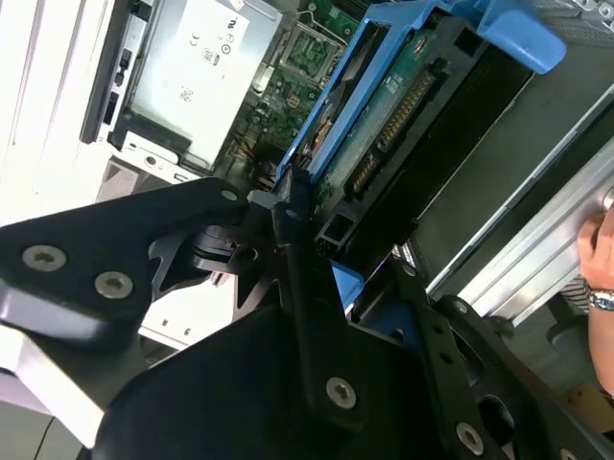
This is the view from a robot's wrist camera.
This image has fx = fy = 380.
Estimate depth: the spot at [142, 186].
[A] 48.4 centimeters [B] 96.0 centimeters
[A]
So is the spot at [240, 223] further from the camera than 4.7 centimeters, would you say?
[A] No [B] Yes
[B]
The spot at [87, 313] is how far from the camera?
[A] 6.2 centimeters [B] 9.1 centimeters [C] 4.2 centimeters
[A]
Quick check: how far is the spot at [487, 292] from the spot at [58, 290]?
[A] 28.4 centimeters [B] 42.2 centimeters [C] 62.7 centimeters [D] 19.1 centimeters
[C]
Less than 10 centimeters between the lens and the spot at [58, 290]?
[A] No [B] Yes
[B]
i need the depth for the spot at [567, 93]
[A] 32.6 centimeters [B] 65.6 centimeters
[A]
